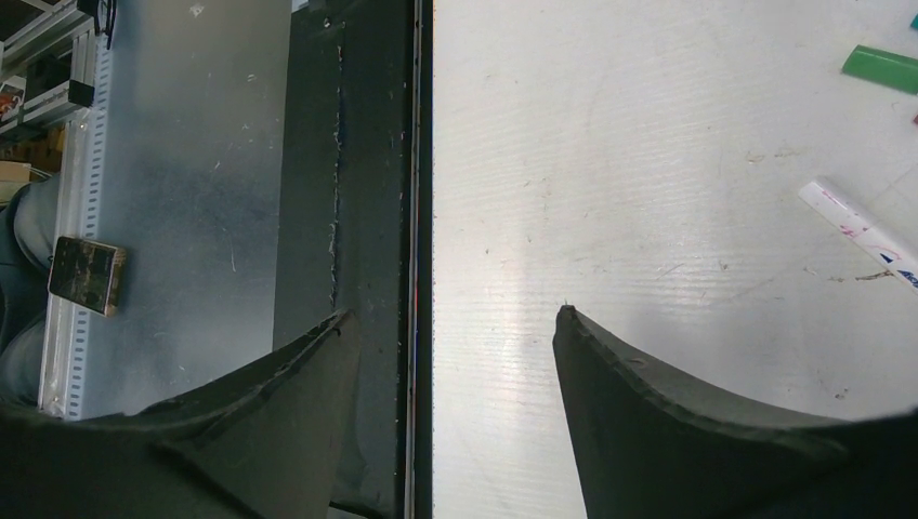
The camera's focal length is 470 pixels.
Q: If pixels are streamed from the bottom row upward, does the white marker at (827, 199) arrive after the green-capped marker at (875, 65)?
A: no
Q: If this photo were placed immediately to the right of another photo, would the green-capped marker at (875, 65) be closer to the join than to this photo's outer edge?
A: no
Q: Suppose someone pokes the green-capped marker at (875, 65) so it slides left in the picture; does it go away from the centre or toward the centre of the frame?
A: toward the centre
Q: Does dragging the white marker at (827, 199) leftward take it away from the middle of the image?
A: no
